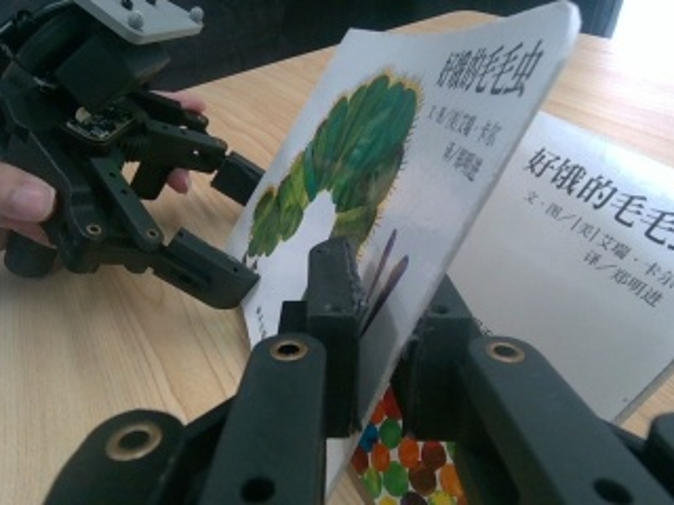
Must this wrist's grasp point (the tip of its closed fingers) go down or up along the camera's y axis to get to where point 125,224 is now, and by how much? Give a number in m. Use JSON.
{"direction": "up", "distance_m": 0.019}

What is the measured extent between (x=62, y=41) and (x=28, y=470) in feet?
0.533

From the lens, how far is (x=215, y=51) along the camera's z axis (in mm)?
1117

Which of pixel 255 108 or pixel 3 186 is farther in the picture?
pixel 255 108

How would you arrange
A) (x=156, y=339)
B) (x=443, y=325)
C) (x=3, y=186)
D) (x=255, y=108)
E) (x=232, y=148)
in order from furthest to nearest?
(x=255, y=108) → (x=232, y=148) → (x=156, y=339) → (x=3, y=186) → (x=443, y=325)

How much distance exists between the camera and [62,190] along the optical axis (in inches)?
6.57

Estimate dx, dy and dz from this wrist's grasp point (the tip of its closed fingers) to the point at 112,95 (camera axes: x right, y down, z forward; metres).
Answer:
(-0.095, -0.070, 0.065)

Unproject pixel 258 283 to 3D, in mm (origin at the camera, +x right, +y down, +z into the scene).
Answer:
(-33, 13, 193)

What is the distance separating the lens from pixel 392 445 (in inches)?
4.69

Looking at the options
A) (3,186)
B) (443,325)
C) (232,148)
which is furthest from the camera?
(232,148)

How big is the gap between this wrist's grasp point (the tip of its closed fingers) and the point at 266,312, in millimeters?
74

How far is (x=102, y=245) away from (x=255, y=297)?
62 mm

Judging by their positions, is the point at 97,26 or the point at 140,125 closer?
the point at 97,26

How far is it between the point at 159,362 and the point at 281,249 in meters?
0.080

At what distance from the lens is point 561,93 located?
0.383 metres

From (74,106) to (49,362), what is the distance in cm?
11.7

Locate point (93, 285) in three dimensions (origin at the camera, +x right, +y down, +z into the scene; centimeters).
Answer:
(-13.4, 1.8, 24.8)

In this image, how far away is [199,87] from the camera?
47.4 cm

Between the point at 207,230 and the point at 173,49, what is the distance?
0.969m

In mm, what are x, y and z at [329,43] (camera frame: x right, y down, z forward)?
(-20, -579, 1260)

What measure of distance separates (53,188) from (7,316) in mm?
110

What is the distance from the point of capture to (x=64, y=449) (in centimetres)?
17.5

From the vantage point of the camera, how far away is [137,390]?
0.193m

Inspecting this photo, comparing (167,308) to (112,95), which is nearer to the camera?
(112,95)

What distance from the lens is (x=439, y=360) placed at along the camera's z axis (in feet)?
0.244

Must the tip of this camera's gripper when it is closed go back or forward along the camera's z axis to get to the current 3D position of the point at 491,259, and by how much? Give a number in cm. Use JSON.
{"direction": "forward", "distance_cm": 3.1}

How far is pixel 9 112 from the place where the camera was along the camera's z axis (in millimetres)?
170
